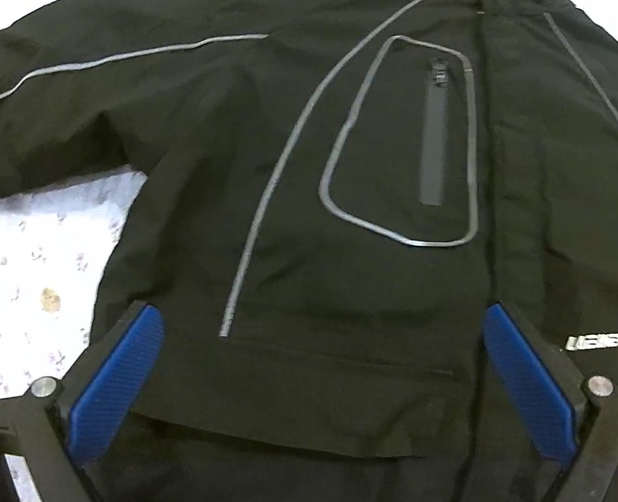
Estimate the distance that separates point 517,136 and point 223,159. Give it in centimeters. The distance of point 517,136 from point 223,159 is about 20.2 cm.
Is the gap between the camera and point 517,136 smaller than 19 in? Yep.
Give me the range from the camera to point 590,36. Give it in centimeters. Point 590,36 has a depth from the camera of 27.2 cm.
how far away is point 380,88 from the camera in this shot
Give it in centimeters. In camera coordinates, point 380,88 has a depth of 24.5 cm.
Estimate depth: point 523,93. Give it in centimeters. The estimated depth of point 523,93 from the camera is 23.7 cm.
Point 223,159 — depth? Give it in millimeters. From the viewpoint of this photo, point 223,159 is 213 mm away.
